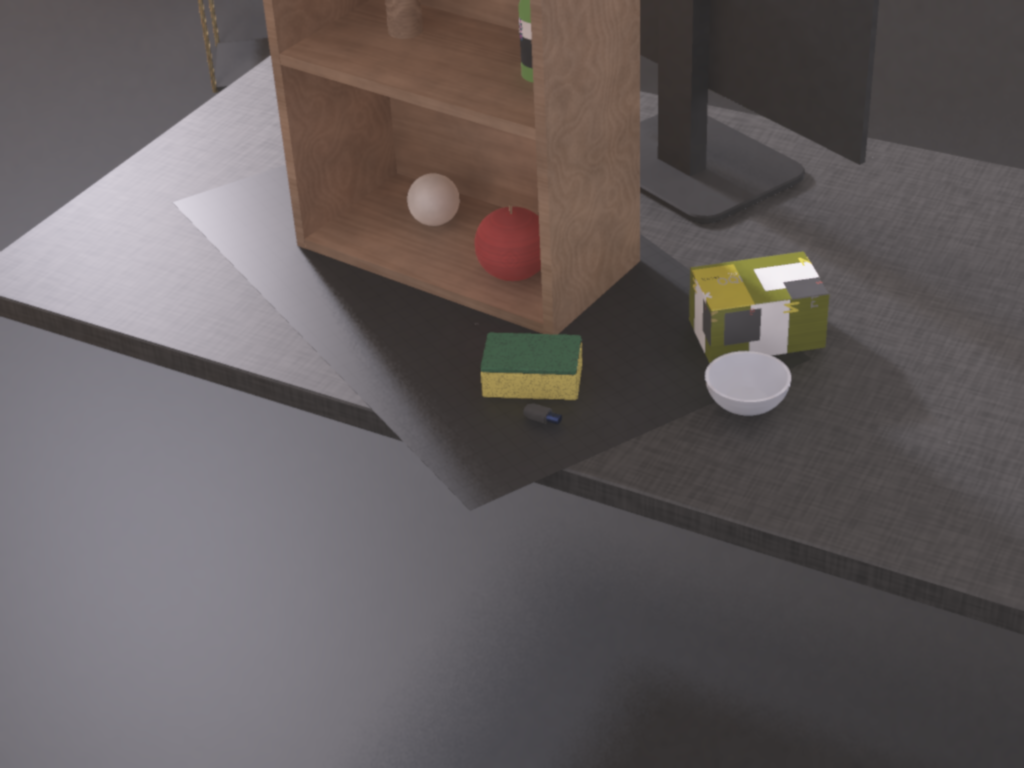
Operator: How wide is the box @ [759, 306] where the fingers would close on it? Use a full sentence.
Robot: The box @ [759, 306] measures 0.1 meters across.
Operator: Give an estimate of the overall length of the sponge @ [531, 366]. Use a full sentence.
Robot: The overall length of the sponge @ [531, 366] works out to 0.1 meters.
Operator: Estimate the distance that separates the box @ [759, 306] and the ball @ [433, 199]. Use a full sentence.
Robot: Taking depth into account, the box @ [759, 306] and the ball @ [433, 199] are 0.4 meters apart.
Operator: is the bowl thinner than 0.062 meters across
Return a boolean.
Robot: False
